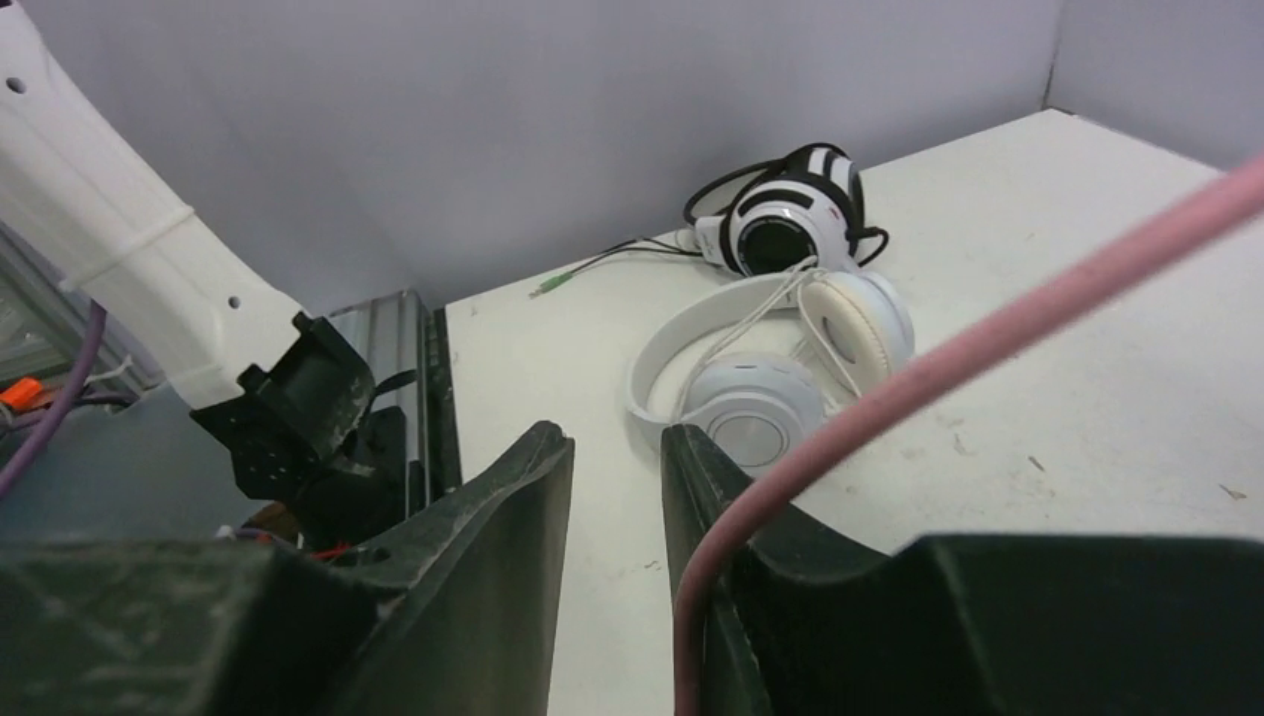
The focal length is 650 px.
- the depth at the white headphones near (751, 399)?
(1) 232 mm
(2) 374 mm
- 2
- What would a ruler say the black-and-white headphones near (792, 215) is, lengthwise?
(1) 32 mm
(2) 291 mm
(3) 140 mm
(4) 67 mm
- 3
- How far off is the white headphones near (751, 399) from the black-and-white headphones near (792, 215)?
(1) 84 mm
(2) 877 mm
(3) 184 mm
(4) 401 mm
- 3
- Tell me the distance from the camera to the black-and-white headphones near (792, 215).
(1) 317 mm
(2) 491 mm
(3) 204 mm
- 2
